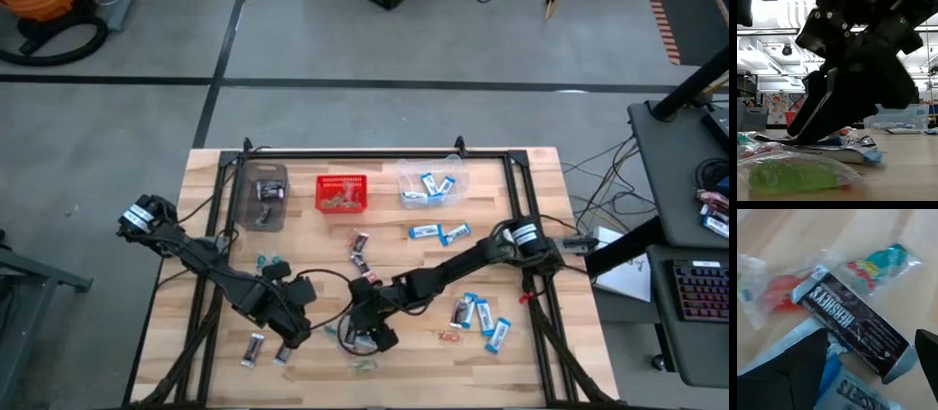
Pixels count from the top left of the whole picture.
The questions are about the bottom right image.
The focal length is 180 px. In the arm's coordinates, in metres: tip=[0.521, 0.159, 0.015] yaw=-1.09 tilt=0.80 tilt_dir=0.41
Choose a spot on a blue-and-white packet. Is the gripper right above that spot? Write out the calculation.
Blue-and-white packet: at (849, 390)
Going straight down, the gripper lands at: (877, 339)
Gap right in the picture ≈ -0.016 m
Gap up in the picture ≈ -0.029 m
Picture right, in the arm's axes = (cos(yaw), sin(yaw)) = (cos(-1.09), sin(-1.09)) = (0.462, -0.887)
Picture up, in the arm's axes = (-sin(yaw), cos(yaw)) = (0.887, 0.462)
Move = gap right · picture right + gap up · picture up = -0.016 · (0.462, -0.887) + (-0.029) · (0.887, 0.462) = (-0.033, 0.001) m
Goal = tip + move = (0.521, 0.159) + (-0.033, 0.001) = (0.488, 0.160) m
Distance to move = √((-0.033)² + 0.001²) = 0.033 m
Lined up (within 0.02 m)? 0.033 ≥ 0.02, so no
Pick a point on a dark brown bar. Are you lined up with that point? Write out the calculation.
Dark brown bar: at (855, 329)
Going straight down, the gripper lands at: (877, 339)
Gap right in the picture ≈ -0.013 m
Gap up in the picture ≈ 0.003 m
Picture right, in the arm's axes = (cos(yaw), sin(yaw)) = (cos(-1.09), sin(-1.09)) = (0.462, -0.887)
Picture up, in the arm's axes = (-sin(yaw), cos(yaw)) = (0.887, 0.462)
Move = gap right · picture right + gap up · picture up = -0.013 · (0.462, -0.887) + 0.003 · (0.887, 0.462) = (-0.003, 0.013) m
Goal = tip + move = (0.521, 0.159) + (-0.003, 0.013) = (0.518, 0.172) m
Distance to move = √((-0.003)² + 0.013²) = 0.013 m
Lined up (within 0.02 m)? 0.013 < 0.02, so yes
